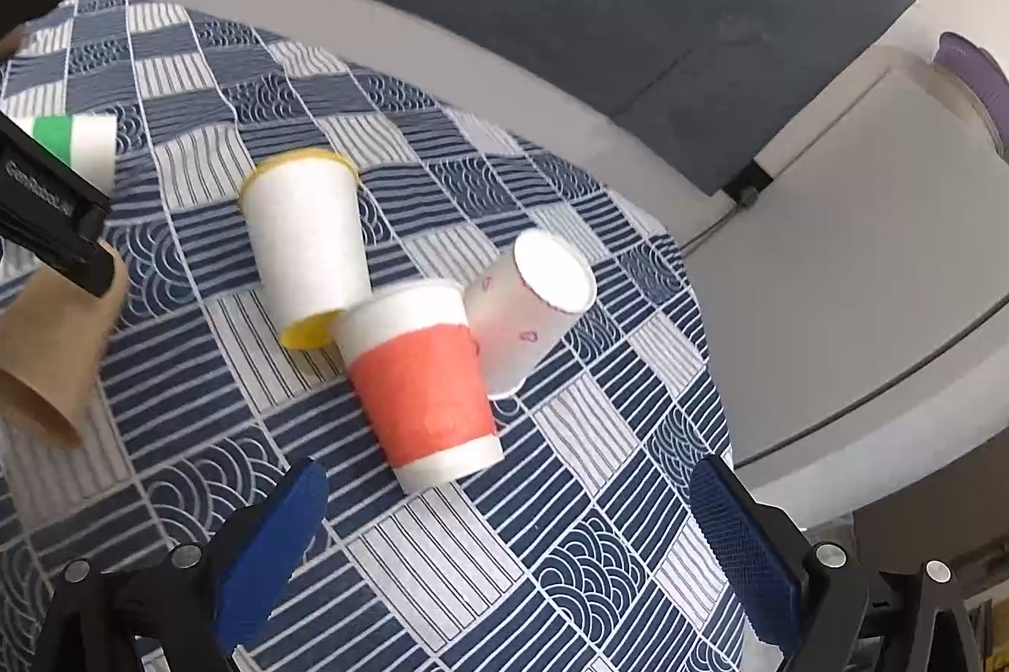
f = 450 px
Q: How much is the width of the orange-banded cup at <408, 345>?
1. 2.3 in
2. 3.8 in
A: 1
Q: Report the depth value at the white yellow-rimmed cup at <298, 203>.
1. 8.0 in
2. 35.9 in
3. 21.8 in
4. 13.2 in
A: 1
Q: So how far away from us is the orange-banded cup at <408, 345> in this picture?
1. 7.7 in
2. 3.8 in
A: 1
